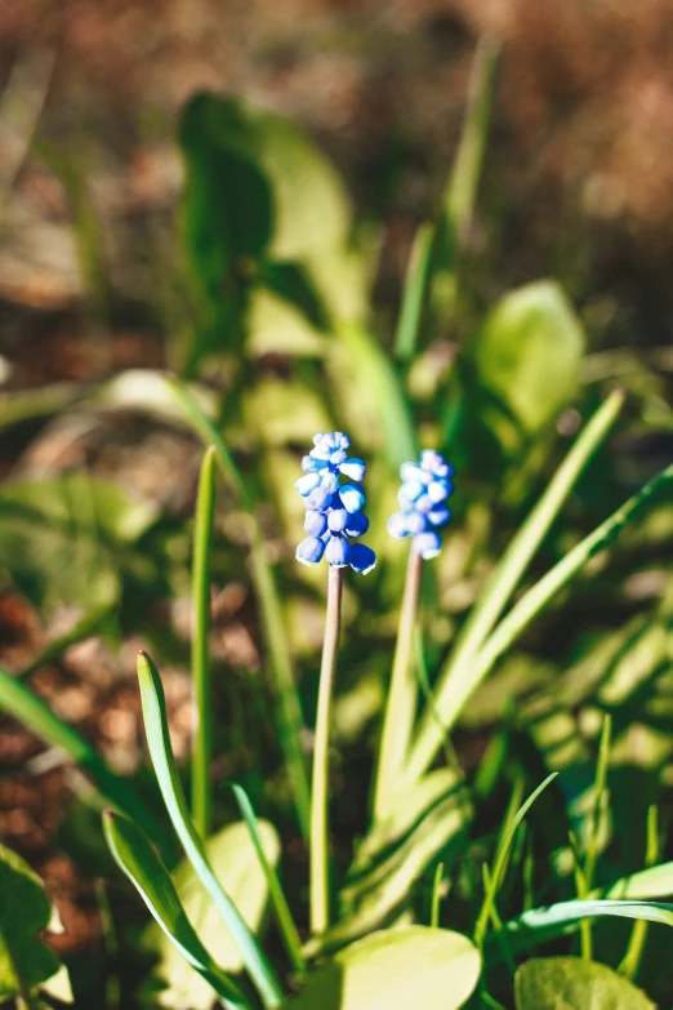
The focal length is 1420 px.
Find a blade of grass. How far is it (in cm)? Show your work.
Pixel: (266, 608)
Endpoints: (181, 383), (304, 836)
Size in pixels = √((304 - 181)² + (836 - 383)²) = 469 px
Physical size ≈ 13.6 cm
Distance from the camera = focal length × physical size / size in pixels = 1420 × 13.6 / 469 = 41.2 cm
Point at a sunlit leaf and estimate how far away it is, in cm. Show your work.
Pixel: (530, 354)
Endpoints: (525, 431), (534, 283)
Size in pixels = √((534 - 525)² + (431 - 283)²) = 148 px
Physical size ≈ 4.8 cm
Distance from the camera = focal length × physical size / size in pixels = 1420 × 4.8 / 148 = 46.1 cm
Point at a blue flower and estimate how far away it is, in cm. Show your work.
Pixel: (334, 506)
Endpoints: (326, 434), (339, 566)
Size in pixels = √((339 - 326)² + (566 - 434)²) = 133 px
Physical size ≈ 2.8 cm
Distance from the camera = focal length × physical size / size in pixels = 1420 × 2.8 / 133 = 29.9 cm
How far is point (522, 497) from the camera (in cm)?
48.0
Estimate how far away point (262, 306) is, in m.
0.515
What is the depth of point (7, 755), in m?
0.470
